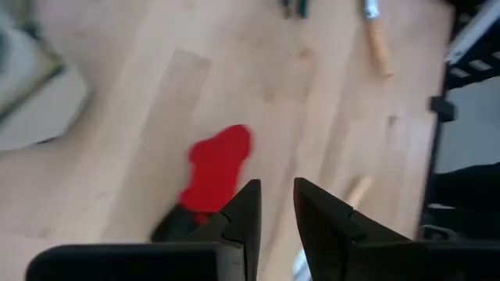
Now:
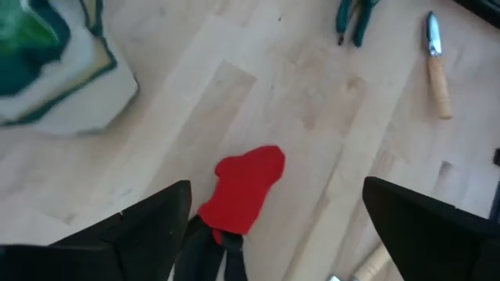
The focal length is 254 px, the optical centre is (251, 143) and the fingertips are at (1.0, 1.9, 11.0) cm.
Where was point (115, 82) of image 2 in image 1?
[65, 85]
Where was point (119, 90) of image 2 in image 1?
[70, 93]
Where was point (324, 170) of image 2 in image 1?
[290, 139]
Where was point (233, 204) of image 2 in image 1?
[212, 186]
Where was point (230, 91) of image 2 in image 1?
[187, 78]
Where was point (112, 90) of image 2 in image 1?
[63, 95]
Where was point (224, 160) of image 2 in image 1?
[196, 145]
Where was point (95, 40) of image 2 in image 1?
[34, 43]
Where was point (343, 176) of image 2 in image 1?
[307, 143]
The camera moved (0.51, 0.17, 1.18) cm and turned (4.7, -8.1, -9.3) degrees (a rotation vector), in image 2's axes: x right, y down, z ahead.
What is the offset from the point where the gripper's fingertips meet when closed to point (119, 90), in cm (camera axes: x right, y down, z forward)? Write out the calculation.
In image 1: (70, 93)
Lens distortion: small
Corrected for the turn = (70, 93) rotated by (-4.7, 8.1, 9.3) degrees = (129, 94)
Disparity in x = 129 − 119 = 10 px
Pixels from centre = 129 − 251 = -122 px
Depth = (focal length × move right − pixels from centre × move ahead) / disparity = (254 × 0.51 − (-122) × 1.18) / 10 = (129.54 − (-143.96)) / 10 = 273.5 / 10 = 27.4 cm
Right of the camera ≈ -14.5 cm
Down from the camera ≈ -5.8 cm
From the fingertips = (right, down, depth) − fingertips = (-14.5, -5.8, 27.4) − (1.0, 1.9, 11.0) = (-15.5, -7.7, 16.4) cm
Between the fingers? no
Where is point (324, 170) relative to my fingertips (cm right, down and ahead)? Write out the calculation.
In image 1: (290, 139)
Lens distortion: small
Corrected for the turn = (290, 139) rotated by (-4.7, 8.1, 9.3) degrees = (326, 170)
Disparity in x = 326 − 324 = 2 px, too small to triangulate
Depth ≈ 31.8 cm
Right of the camera = (x − centre x) × depth / focal length = (324 − 251) × 31.8 / 254 = 9.1 cm
Down from the camera = (y − centre y) × depth / focal length = (170 − 143) × 31.8 / 254 = 3.4 cm
From the fingertips = (right, down, depth) − fingertips = (9.1, 3.4, 31.8) − (1.0, 1.9, 11.0) = (8.1, 1.5, 20.8) cm
Between the fingers? no
